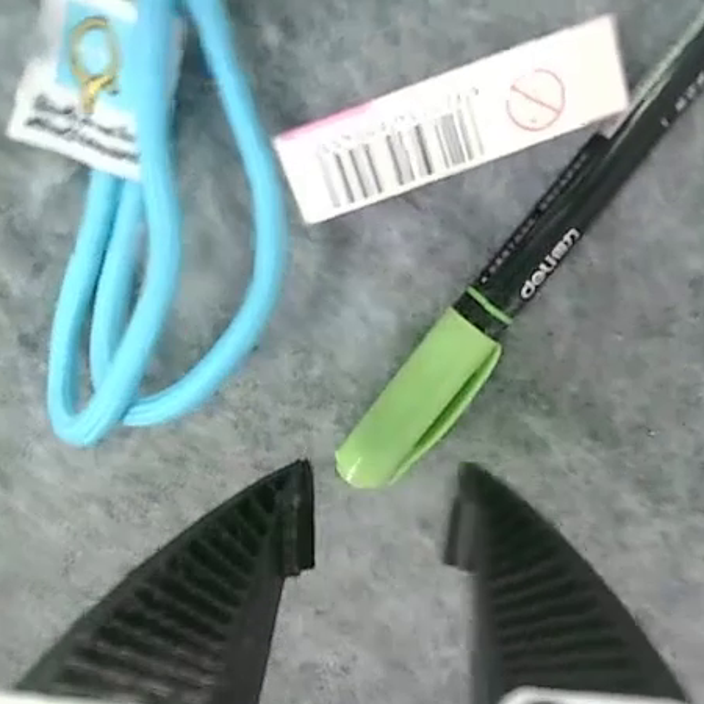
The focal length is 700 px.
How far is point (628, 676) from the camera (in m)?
0.083
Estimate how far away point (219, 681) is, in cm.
8.4
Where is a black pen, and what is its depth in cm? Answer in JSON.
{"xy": [563, 227], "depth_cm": 13.6}
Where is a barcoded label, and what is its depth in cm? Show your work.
Pixel: (454, 118)
Edges: (287, 184), (622, 60)
Span in pixels = √((622 − 287)² + (184 − 60)²) = 357 px
Physical span ≈ 6.1 cm
Depth = focal length × physical span ÷ span in pixels = 700 × 6.1 ÷ 357 = 12.0 cm
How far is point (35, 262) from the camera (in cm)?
14.1
